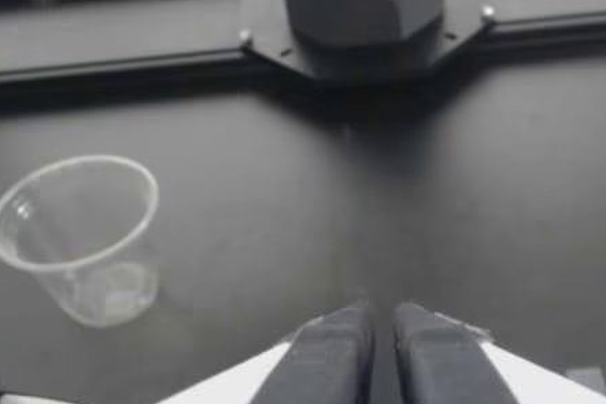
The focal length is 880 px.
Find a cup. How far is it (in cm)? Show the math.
Location: (71, 223)
Edge pixels: (73, 158), (73, 318)
Apparent span = 318 − 158 = 160 px
Physical span ≈ 9.5 cm
Depth = focal length × physical span ÷ apparent span = 880 × 9.5 ÷ 160 = 52.2 cm
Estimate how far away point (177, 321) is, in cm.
50.9
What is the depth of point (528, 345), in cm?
47.9
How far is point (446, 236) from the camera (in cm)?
53.9
